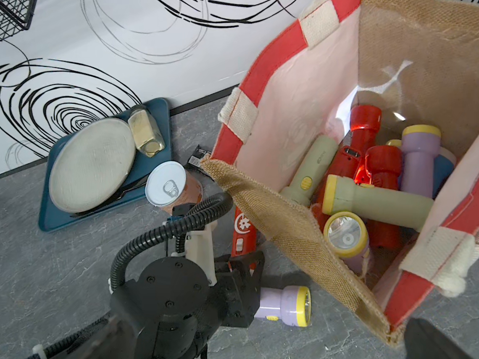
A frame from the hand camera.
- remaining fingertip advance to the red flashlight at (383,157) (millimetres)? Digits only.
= 275
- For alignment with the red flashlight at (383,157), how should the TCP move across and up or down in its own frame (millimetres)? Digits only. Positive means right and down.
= [145, 59]
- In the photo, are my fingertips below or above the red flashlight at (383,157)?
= below
